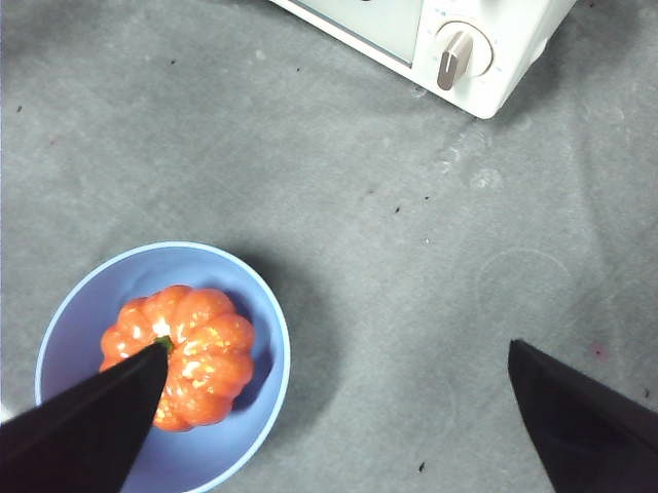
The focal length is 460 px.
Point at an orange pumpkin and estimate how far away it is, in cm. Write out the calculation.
Location: (211, 365)
Opposite edges: (131, 300), (232, 402)
Apparent size = √((232 - 131)² + (402 - 300)²) = 144 px
Actual size ≈ 8.0 cm
Distance = focal length × actual size / apparent size = 460 × 8.0 / 144 = 25.6 cm
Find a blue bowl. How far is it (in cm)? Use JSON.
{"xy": [190, 461], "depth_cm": 25.9}
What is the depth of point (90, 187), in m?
0.335
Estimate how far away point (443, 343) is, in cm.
29.6
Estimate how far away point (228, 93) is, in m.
0.355
